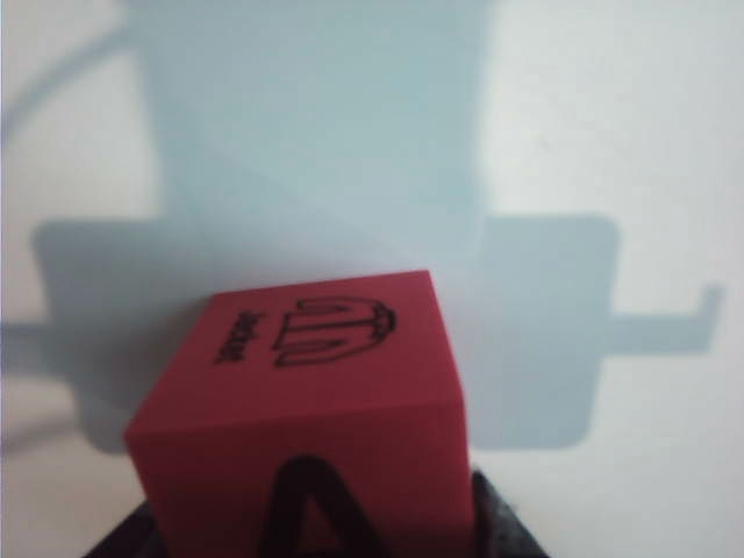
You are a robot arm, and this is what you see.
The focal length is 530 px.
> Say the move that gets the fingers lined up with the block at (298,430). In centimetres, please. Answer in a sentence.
Move 0.3 centimetres to the left and 2.1 centimetres up.
